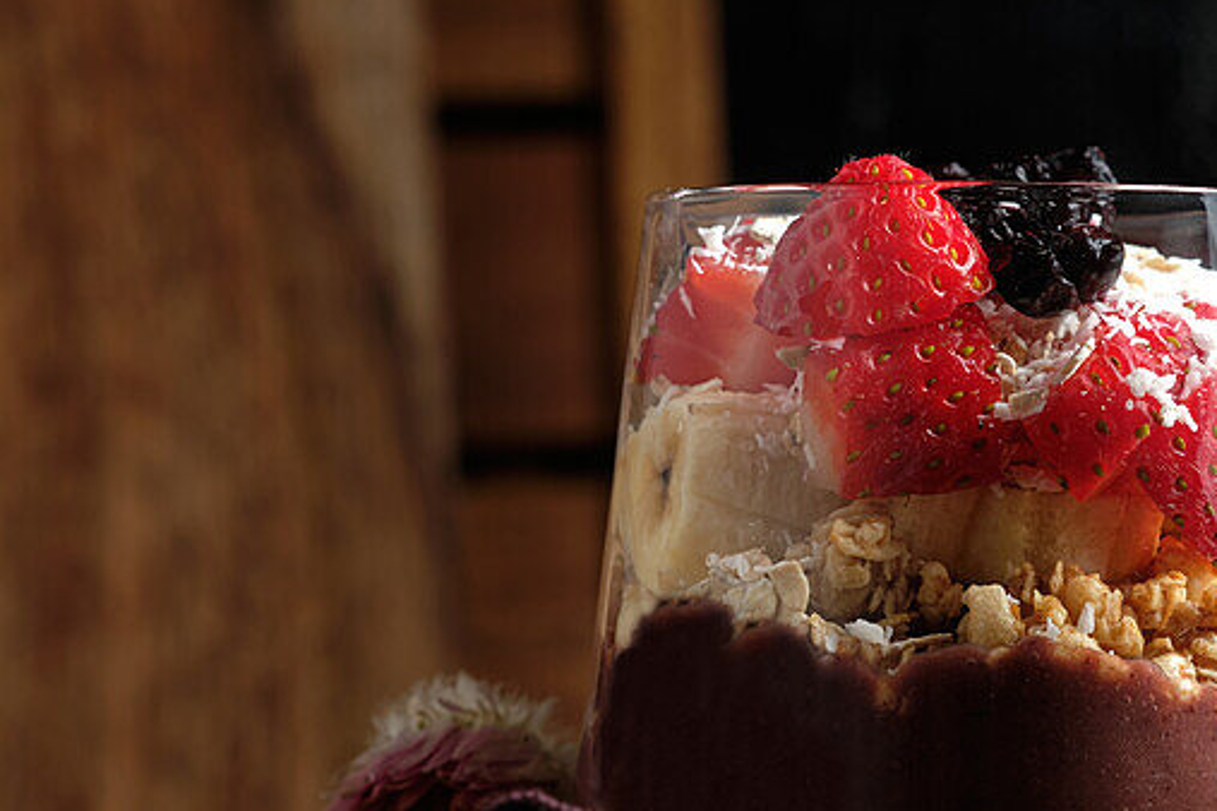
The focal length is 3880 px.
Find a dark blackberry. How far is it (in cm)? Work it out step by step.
Location: (1045, 229)
Endpoints: (951, 161), (1102, 293)
Apparent span = sqrt((1102 - 951)^2 + (293 - 161)^2) = 201 px
Actual span ≈ 2.1 cm
Distance = focal length * actual span / apparent span = 3880 * 2.1 / 201 = 40.5 cm
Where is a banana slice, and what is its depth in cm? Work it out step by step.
Location: (1030, 531)
Endpoints: (896, 529), (1158, 533)
Apparent span = sqrt((1158 - 896)^2 + (533 - 529)^2) = 262 px
Actual span ≈ 2.8 cm
Distance = focal length * actual span / apparent span = 3880 * 2.8 / 262 = 41.5 cm
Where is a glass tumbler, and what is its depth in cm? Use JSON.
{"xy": [987, 622], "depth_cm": 41.1}
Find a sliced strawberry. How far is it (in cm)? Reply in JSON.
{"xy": [1184, 425], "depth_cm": 41.5}
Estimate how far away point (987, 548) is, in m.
0.41
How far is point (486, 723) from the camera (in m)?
0.48
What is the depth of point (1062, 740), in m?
0.41
